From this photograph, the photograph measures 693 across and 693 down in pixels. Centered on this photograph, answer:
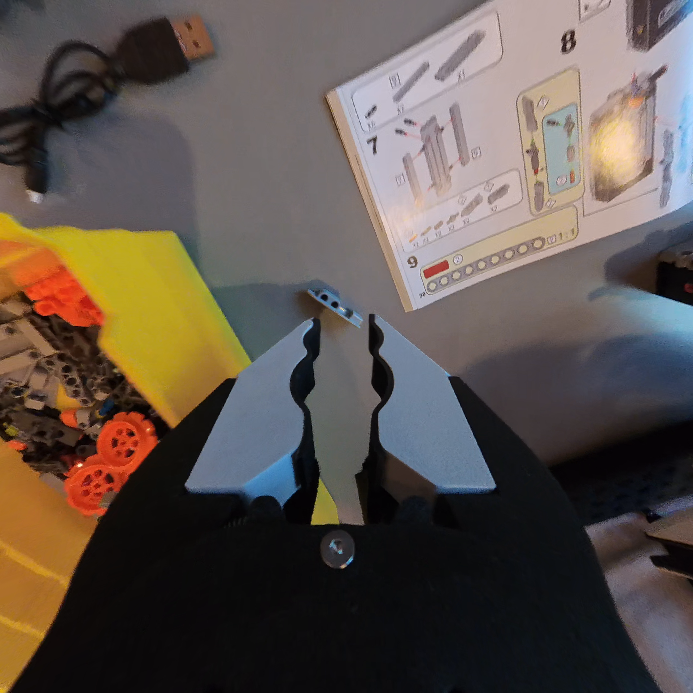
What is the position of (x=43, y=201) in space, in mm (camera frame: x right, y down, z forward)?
(-156, -75, 150)

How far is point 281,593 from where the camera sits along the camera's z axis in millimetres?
45

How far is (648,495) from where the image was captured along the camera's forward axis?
11.20 inches

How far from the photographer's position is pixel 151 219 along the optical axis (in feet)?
0.520

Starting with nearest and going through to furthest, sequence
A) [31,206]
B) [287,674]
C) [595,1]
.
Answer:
[287,674] → [595,1] → [31,206]

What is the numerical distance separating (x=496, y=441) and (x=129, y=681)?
7.7cm

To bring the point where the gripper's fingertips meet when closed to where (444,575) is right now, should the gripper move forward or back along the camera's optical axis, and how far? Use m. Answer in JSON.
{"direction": "back", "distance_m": 0.106}

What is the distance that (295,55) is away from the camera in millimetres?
134

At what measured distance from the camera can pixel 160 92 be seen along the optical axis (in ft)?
0.444

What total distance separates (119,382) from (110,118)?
0.146 m

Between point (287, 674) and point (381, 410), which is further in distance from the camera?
point (381, 410)

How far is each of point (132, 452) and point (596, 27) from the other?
13.20 inches

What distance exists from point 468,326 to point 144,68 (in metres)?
0.218

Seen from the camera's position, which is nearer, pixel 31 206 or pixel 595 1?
pixel 595 1

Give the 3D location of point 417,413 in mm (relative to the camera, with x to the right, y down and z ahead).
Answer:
(20, 19, 81)

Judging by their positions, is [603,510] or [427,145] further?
[603,510]

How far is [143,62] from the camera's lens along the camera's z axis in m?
0.124

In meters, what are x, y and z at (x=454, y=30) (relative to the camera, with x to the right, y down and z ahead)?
(0.049, -0.143, 0.131)

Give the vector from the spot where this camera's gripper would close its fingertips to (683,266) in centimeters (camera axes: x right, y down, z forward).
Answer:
(21.1, -3.6, 2.9)

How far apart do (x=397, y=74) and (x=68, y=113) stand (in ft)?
0.495

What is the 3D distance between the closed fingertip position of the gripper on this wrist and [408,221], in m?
0.071

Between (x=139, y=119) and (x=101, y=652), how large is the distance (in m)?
0.192

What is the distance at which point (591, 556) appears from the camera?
0.052m

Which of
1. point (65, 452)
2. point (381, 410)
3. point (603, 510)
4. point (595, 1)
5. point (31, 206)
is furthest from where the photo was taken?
point (603, 510)

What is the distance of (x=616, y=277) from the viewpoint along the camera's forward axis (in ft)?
0.649

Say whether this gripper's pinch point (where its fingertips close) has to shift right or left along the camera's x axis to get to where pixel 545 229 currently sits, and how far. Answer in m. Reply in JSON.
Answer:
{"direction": "right", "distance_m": 0.117}

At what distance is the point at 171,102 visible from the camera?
13.7 cm
